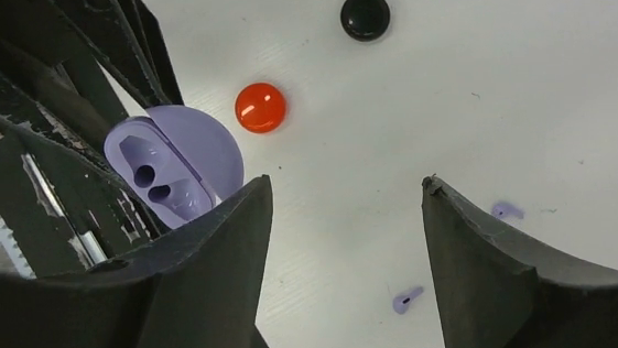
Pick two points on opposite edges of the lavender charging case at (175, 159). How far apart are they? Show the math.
True size ~ 4.1 cm
Opposite edges: (133, 189), (223, 125)
Size in the image = sqrt((223 - 133)**2 + (189 - 125)**2) = 110 px
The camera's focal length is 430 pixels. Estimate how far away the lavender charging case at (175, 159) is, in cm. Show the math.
Distance from the camera = focal length * true size / size in the image = 430 * 4.1 / 110 = 16.0 cm
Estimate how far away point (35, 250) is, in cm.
41.4
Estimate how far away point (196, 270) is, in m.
0.08
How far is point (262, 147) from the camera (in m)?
0.43
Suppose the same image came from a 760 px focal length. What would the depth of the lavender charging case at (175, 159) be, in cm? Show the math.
Distance from the camera = focal length * true size / size in the image = 760 * 4.1 / 110 = 28.3 cm
